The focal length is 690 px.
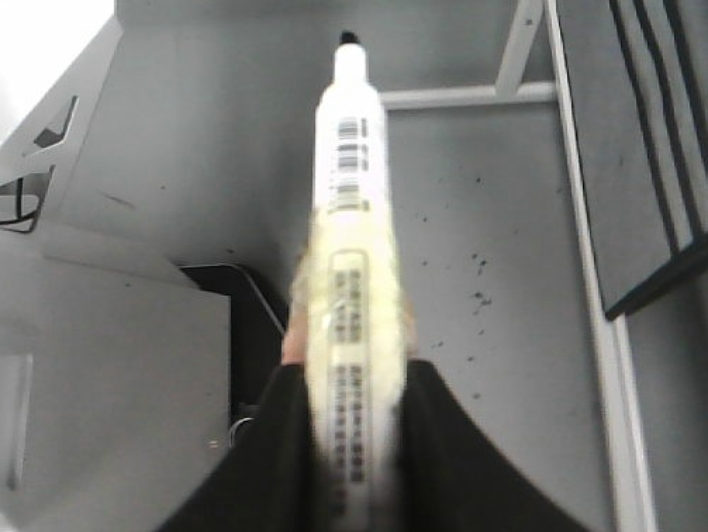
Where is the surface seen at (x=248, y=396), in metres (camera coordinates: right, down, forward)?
(-0.143, 0.175, 0.944)

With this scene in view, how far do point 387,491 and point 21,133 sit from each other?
0.456m

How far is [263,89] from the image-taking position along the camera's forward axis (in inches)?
48.90

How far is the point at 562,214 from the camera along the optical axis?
1.135 meters

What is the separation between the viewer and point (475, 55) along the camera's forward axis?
1.235 meters

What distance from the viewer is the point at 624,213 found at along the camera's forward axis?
581 millimetres

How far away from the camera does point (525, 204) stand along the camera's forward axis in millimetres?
1145

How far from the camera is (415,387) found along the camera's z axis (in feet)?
0.341

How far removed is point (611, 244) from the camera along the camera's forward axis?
0.620 meters

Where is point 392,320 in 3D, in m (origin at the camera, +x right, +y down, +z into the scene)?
(0.006, 0.009, 0.111)

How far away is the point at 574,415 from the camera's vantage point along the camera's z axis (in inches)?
41.26

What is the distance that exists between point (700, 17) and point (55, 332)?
1.773 feet

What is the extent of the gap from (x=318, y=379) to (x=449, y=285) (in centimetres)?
102.3

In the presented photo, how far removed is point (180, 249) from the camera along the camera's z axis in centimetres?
116.1

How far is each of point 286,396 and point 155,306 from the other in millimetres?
683

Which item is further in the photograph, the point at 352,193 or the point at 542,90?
the point at 542,90

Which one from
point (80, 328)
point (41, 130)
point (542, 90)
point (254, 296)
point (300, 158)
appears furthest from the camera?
point (300, 158)

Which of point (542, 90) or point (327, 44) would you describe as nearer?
point (542, 90)

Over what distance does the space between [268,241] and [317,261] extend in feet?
3.442

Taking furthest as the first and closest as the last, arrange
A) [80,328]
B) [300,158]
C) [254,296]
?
[300,158], [254,296], [80,328]

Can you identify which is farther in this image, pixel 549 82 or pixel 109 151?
pixel 109 151

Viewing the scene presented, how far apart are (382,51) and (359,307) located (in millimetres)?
1209

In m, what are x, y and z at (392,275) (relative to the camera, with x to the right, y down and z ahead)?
(0.006, 0.002, 0.117)
